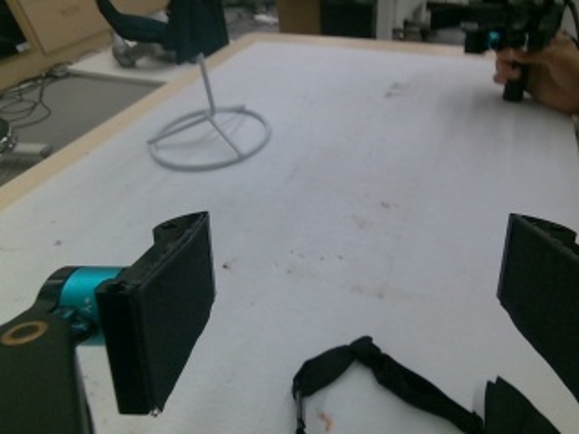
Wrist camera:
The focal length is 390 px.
depth reading for the point at (216, 248): 32.4 centimetres
depth reading for the point at (409, 284): 27.5 centimetres
depth reading for the point at (341, 198): 35.6 centimetres
depth reading for the point at (84, 310): 7.8 centimetres
depth reading for the point at (13, 185): 46.0 centimetres
depth reading for the point at (38, 51): 245.7 centimetres
the point at (35, 20) range from camera: 239.5 centimetres
line length the point at (341, 198) to the point at (84, 310): 29.3 centimetres
